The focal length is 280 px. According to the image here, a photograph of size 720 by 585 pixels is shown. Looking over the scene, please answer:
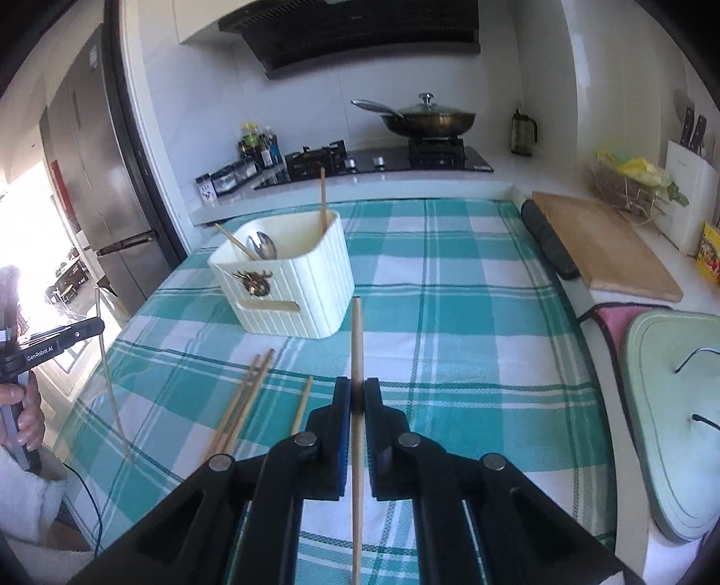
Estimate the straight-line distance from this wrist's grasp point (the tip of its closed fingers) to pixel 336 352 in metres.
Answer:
0.21

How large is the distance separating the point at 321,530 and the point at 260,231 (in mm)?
405

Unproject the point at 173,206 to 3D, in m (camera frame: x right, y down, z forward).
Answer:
(-0.630, -0.360, 0.752)

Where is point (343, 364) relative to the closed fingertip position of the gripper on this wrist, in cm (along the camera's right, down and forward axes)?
(-1.6, 2.7, 19.6)

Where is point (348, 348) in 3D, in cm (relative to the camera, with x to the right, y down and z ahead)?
(-0.9, 4.7, 34.4)

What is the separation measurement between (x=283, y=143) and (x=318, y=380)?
1249mm

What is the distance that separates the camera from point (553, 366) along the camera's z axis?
0.26 meters

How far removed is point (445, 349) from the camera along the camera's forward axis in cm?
31.4

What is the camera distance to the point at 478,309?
35.1cm

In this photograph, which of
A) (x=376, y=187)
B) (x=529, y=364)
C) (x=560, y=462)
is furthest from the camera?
(x=376, y=187)

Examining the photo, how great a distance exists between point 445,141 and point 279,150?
814 millimetres

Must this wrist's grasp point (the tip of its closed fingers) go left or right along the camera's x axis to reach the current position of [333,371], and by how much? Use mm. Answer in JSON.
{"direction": "left", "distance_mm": 27}

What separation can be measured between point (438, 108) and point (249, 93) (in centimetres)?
92.6

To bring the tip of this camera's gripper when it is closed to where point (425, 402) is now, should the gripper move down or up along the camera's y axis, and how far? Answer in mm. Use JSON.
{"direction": "down", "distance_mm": 58}

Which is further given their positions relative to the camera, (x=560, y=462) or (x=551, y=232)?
(x=551, y=232)

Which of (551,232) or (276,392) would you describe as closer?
(276,392)

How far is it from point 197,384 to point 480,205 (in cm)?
68.0

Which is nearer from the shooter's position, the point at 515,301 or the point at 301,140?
the point at 515,301

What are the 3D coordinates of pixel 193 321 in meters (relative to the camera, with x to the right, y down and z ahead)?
(-0.295, 0.019, 0.441)

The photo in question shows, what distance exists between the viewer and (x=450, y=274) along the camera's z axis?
0.42 m

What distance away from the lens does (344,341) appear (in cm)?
35.4

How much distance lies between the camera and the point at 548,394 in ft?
0.78

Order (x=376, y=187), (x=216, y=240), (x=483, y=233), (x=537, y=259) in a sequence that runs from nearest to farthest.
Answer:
(x=537, y=259)
(x=483, y=233)
(x=376, y=187)
(x=216, y=240)

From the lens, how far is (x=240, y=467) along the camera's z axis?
2.47 inches

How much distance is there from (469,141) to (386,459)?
1271mm

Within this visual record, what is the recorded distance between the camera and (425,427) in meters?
0.25

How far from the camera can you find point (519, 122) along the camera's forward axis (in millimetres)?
734
